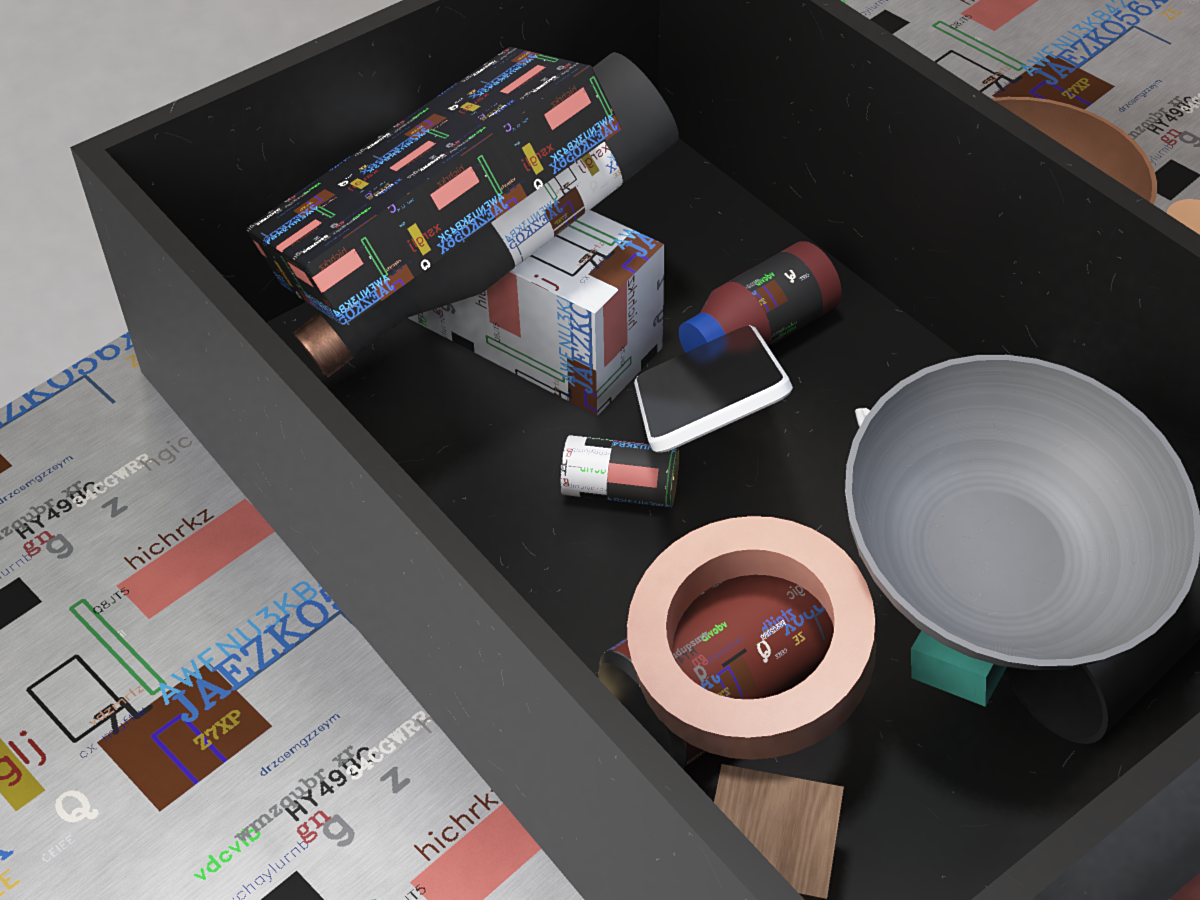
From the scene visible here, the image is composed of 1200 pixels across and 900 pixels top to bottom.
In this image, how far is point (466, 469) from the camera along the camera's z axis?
0.959m

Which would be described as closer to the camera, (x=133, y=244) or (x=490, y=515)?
(x=133, y=244)

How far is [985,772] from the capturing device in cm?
82.6

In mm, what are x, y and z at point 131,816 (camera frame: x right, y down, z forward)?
(-226, 177, 822)

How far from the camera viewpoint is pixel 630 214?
1098 mm

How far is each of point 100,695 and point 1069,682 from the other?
19.26 inches

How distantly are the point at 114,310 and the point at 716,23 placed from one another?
1.397 metres

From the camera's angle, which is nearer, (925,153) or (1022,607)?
(1022,607)

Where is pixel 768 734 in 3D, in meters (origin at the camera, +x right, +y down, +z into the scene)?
(0.073, 0.123, 0.736)

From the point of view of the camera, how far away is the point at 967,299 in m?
0.980

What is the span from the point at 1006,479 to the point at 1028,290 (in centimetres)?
15.6

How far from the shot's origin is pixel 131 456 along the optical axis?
38.31 inches

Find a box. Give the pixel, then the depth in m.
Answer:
[433,181], 0.821 m

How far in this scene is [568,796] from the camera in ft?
2.396

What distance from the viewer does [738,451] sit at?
964mm

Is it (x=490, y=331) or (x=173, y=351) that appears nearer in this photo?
(x=173, y=351)

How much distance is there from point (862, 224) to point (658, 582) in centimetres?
33.8

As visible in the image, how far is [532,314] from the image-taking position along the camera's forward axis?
95.6 centimetres
